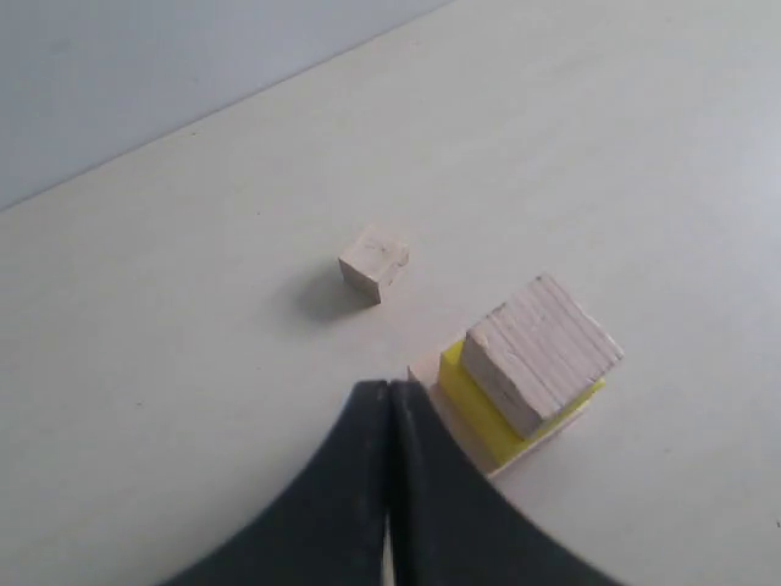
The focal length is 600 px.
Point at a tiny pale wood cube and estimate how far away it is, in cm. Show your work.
Position in the image: (375, 259)
Edge pixels: (354, 287), (388, 237)
Size in the image = √((388 − 354)² + (287 − 237)²) = 60 px
Real size ≈ 4.9 cm
Depth = focal length × real size / size in the image = 600 × 4.9 / 60 = 49.0 cm
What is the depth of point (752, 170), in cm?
52.8
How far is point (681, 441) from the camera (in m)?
0.427
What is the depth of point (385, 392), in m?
0.109
